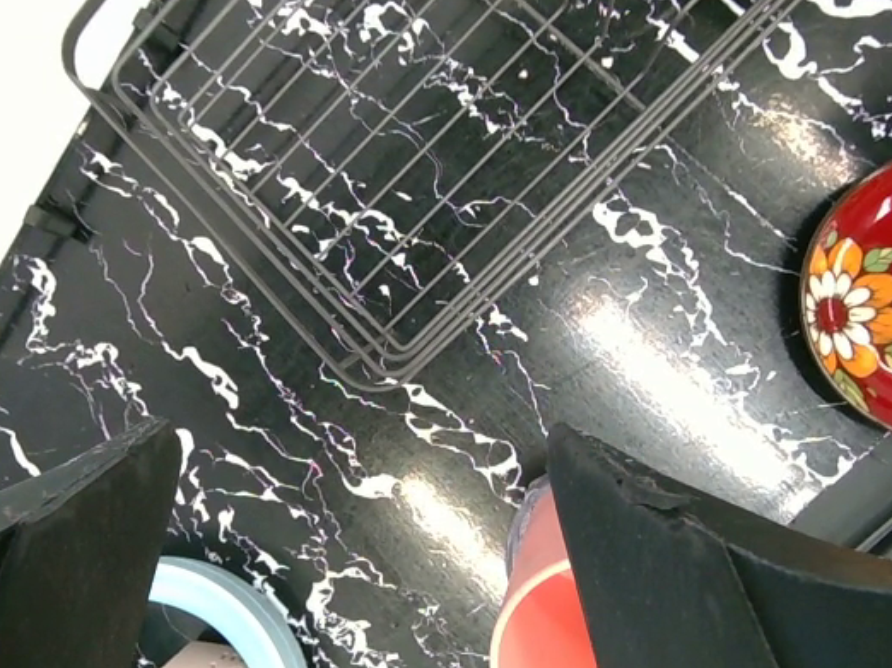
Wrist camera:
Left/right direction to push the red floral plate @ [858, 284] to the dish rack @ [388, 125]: left.
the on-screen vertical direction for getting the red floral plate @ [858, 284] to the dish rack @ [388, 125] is up
